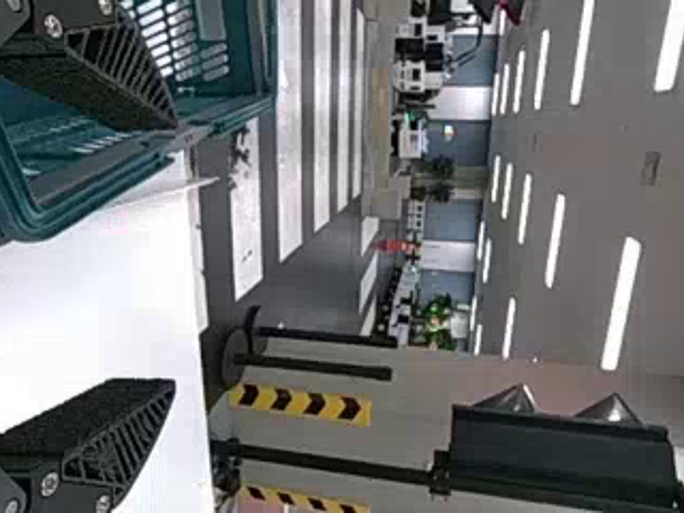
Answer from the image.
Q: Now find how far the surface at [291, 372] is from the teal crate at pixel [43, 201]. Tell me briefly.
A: They're about 2.60 metres apart.
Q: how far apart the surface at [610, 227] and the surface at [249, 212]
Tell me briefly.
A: They're about 3.48 metres apart.
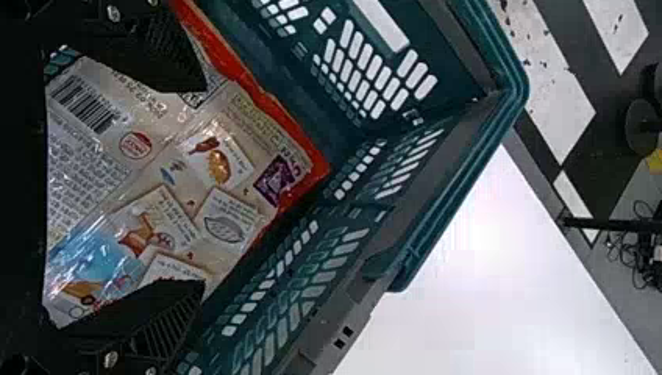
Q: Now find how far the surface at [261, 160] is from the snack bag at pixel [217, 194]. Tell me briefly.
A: They're about 0.04 metres apart.
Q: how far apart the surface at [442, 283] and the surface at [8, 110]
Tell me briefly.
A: They're about 0.34 metres apart.
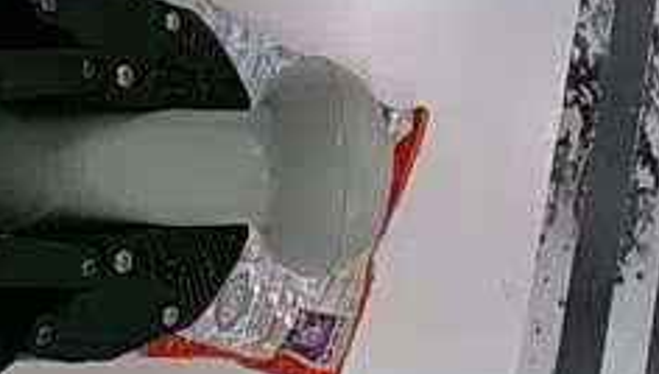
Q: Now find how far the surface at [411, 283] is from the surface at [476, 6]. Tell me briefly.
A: They're about 0.21 metres apart.
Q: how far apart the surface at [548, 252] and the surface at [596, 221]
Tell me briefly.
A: They're about 0.32 metres apart.
